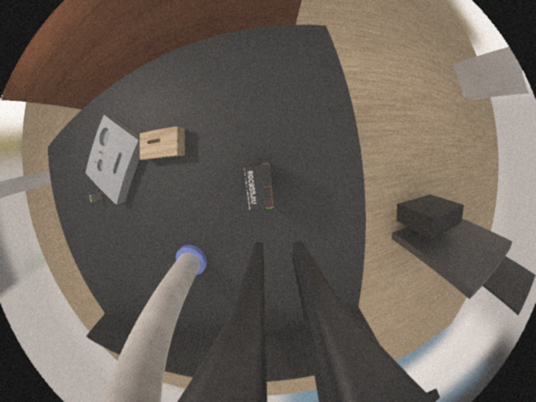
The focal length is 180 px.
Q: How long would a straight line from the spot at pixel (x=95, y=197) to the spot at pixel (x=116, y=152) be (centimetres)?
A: 18.8
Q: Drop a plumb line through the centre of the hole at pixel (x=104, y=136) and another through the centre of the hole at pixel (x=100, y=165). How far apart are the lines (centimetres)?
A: 8.4
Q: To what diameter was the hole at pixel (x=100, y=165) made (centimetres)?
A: 3.7
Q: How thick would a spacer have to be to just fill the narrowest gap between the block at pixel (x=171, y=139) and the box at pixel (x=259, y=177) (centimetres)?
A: 16.3
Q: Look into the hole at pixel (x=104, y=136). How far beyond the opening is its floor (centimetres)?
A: 1.6
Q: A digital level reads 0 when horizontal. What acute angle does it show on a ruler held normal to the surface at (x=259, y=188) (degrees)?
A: 90
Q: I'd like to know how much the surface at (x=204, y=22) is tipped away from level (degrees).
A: 90
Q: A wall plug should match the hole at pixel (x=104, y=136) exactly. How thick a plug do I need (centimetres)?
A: 5.4
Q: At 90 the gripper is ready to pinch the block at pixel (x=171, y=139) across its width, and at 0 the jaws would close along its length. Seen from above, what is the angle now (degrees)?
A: 0
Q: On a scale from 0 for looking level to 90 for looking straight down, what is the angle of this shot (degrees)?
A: 77
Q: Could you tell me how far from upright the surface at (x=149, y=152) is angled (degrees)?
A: 89
